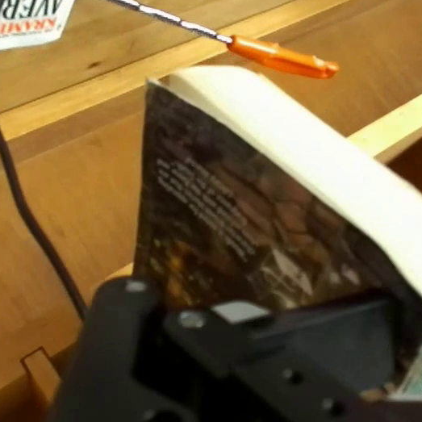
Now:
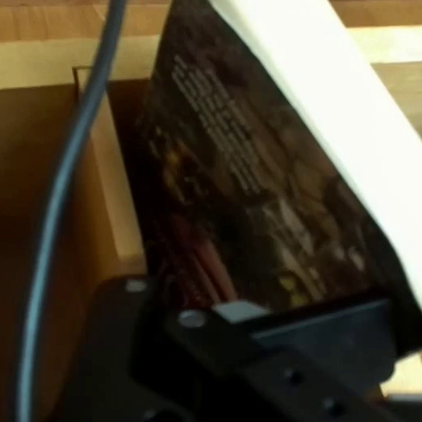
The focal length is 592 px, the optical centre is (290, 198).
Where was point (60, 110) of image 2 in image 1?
[16, 388]
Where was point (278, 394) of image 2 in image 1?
on the gripper
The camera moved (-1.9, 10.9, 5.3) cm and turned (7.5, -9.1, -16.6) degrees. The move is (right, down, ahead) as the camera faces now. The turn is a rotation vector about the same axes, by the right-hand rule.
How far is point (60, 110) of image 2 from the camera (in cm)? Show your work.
In image 1: (16, 388)
Lens distortion: small
With the camera's turn undone = (16, 388) rotated by (-7.5, 9.1, 16.6) degrees = (62, 388)
Parallax in y = 388 − 110 = 278 px
Pixels from centre = 388 − 198 = 190 px
Depth = (focal length × move down − pixels from centre × move ahead) / parallax = (592 × 10.9 − 190 × 5.3) / 278 = (6452.8 − 1007) / 278 = 5445.8 / 278 = 19.6 cm
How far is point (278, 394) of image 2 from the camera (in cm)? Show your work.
In image 1: it moves with the camera, so can't triangulate
Estimated depth ≈ 8.7 cm
